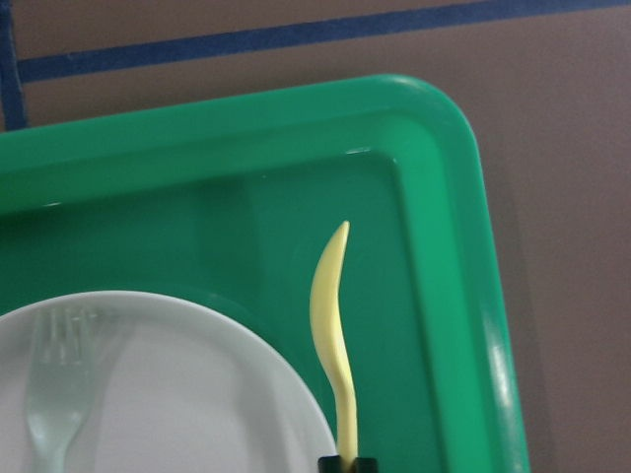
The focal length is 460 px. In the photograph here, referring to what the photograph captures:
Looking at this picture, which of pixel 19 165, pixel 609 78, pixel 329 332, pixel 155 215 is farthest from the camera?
pixel 609 78

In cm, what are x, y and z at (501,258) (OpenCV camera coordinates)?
(9.0, 1.0, 22.2)

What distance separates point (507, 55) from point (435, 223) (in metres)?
0.091

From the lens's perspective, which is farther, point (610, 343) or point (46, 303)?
point (610, 343)

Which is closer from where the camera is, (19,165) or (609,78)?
(19,165)

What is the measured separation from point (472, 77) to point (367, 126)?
0.062 metres

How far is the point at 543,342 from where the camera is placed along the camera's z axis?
225 millimetres

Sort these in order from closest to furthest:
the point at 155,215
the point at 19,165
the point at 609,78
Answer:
the point at 19,165 < the point at 155,215 < the point at 609,78

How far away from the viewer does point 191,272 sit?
0.669 feet

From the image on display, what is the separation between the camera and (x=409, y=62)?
0.216 metres

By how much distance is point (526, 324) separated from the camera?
0.224m

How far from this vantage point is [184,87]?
0.673 ft

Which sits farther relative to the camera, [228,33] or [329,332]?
[228,33]

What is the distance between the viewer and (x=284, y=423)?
19.5cm

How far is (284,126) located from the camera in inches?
7.42

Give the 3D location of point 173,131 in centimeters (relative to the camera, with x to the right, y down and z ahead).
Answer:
(-5.6, -4.2, 18.1)

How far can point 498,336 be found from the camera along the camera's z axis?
0.198 m

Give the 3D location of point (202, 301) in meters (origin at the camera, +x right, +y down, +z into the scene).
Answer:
(-0.050, 0.028, 0.205)

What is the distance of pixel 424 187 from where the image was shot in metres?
0.211

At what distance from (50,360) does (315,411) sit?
0.358ft

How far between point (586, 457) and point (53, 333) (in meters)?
0.255

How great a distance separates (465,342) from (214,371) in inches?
4.38

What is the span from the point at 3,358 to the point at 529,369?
0.765ft
